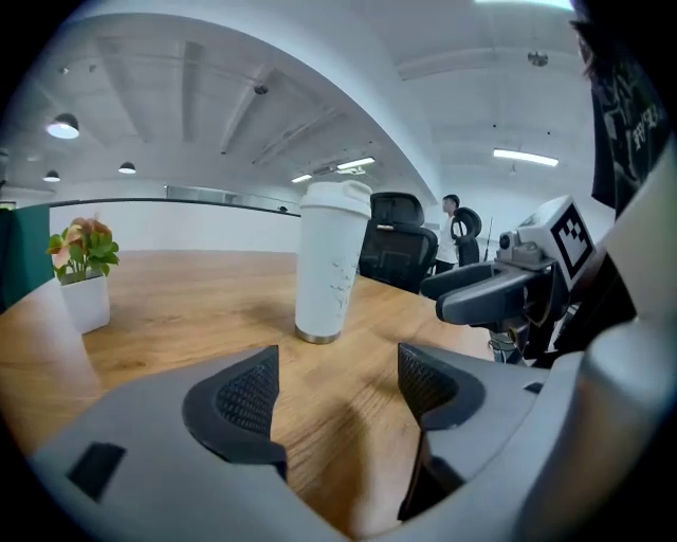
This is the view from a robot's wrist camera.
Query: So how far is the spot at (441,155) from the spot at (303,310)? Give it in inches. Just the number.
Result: 194.4
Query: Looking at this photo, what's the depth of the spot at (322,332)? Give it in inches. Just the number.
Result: 8.1
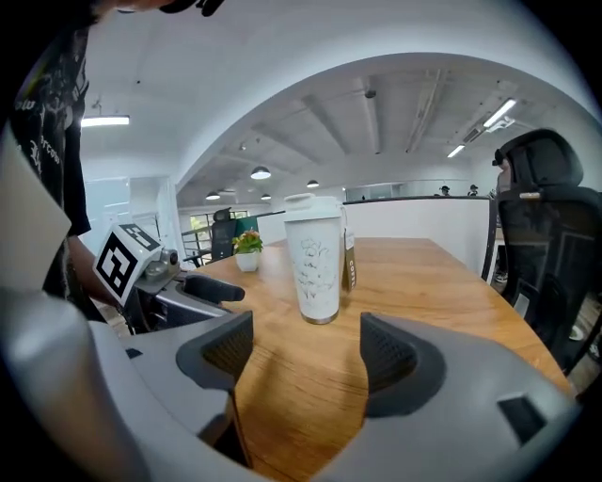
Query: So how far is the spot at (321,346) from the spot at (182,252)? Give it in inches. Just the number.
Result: 154.4
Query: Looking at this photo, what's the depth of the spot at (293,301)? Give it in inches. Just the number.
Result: 11.4
